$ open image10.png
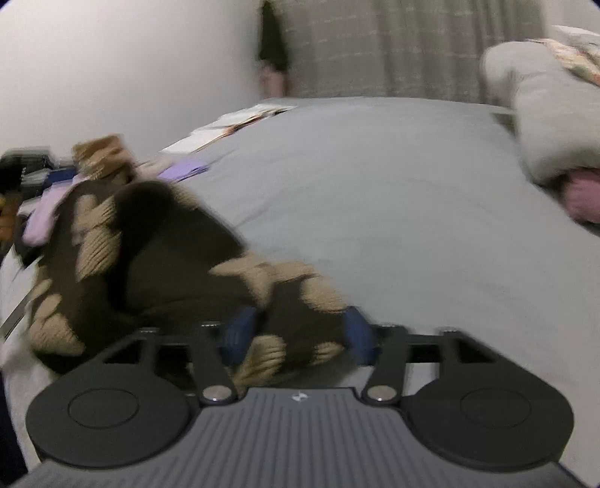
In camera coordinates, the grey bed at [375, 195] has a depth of 36.2 centimeters.
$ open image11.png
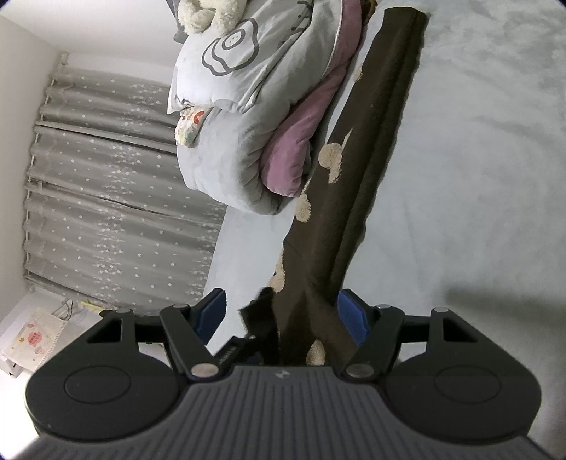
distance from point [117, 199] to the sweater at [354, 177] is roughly 249.9 centimeters
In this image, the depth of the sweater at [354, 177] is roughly 28.1 centimeters.
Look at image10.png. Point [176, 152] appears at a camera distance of 80.5 centimeters.
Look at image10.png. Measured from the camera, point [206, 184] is 51.1 centimeters away.
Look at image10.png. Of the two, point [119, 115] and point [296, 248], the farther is point [119, 115].
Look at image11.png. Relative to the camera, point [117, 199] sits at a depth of 211.8 centimeters.
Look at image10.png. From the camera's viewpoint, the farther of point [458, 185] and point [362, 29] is point [362, 29].
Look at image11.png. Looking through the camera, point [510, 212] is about 12.8 centimeters away.
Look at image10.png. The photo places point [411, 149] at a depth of 48.5 centimeters.
